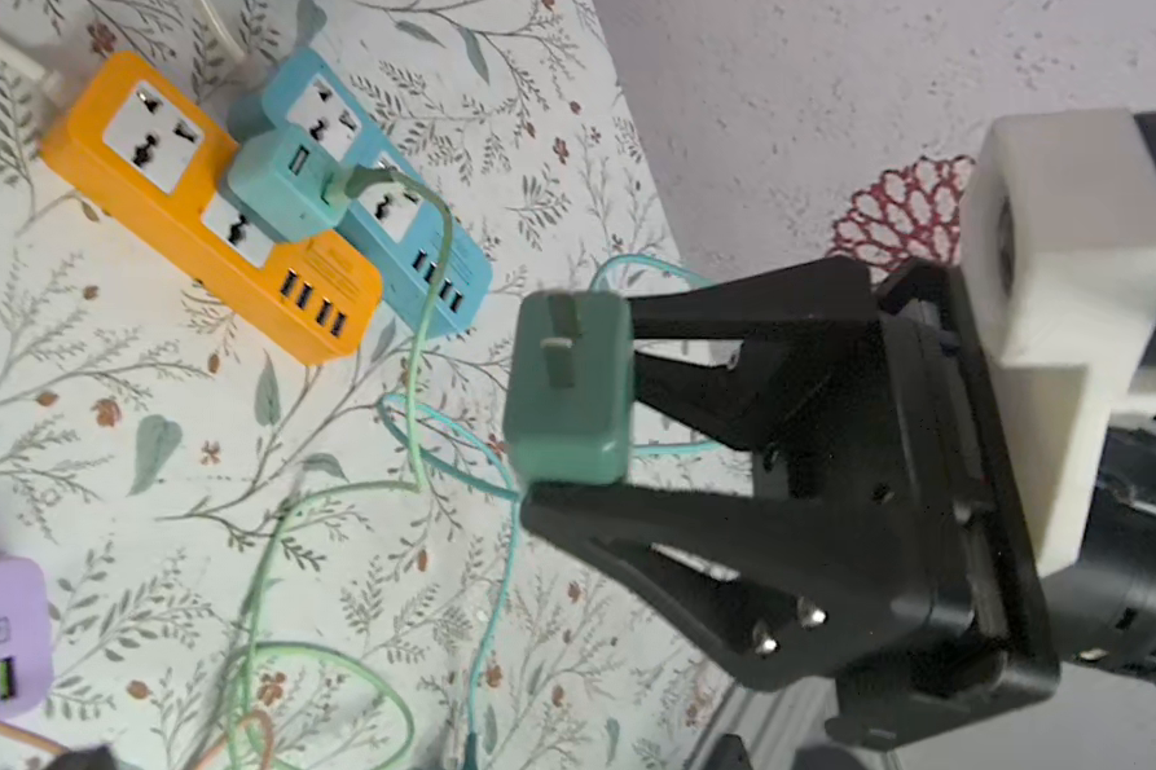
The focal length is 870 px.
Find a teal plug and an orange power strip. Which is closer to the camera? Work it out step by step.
Teal plug: at (574, 365), depth: about 19.8 cm
Orange power strip: at (133, 144), depth: about 34.6 cm
Compare the depths: 19.8 < 34.6
Answer: teal plug
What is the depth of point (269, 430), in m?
0.40
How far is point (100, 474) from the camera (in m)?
0.35
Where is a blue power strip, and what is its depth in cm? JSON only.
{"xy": [306, 96], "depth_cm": 40.1}
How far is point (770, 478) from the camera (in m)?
0.24
